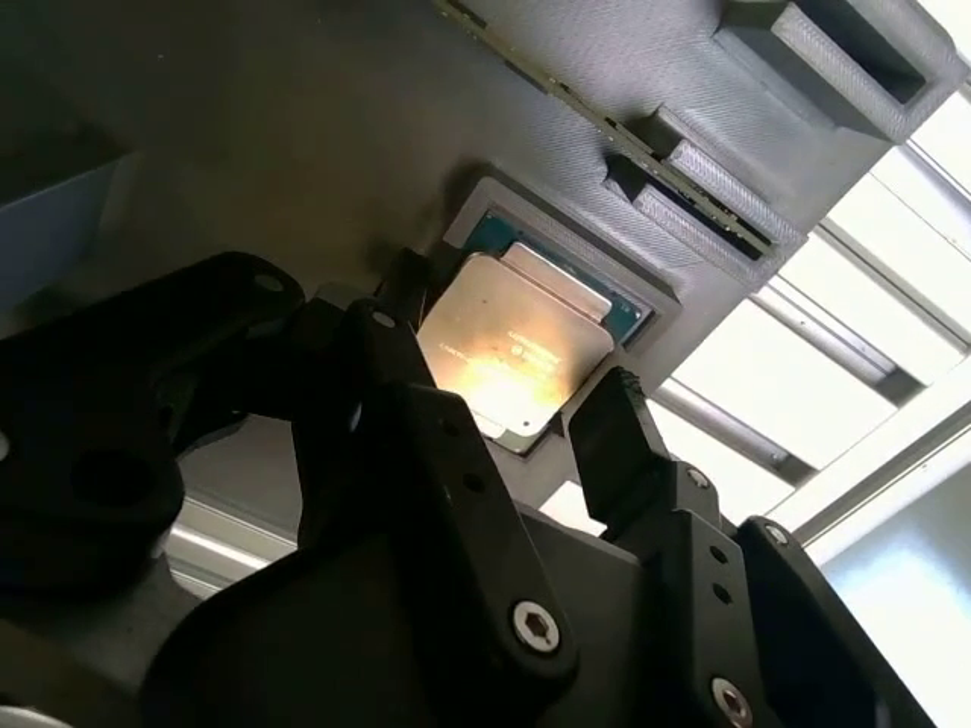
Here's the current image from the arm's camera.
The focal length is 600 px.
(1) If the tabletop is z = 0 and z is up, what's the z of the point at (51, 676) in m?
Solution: 0.109 metres
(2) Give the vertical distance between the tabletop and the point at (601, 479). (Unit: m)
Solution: 0.040 metres
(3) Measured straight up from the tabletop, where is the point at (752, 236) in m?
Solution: 0.023 metres
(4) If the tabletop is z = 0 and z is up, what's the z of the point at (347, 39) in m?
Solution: 0.000 metres
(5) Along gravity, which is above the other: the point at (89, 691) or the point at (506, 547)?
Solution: the point at (89, 691)
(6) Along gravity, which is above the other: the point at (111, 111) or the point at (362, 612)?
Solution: the point at (362, 612)
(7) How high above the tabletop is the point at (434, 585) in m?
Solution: 0.095 metres
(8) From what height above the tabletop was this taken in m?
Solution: 0.140 metres
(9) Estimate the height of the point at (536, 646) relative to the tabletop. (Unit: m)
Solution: 0.103 metres
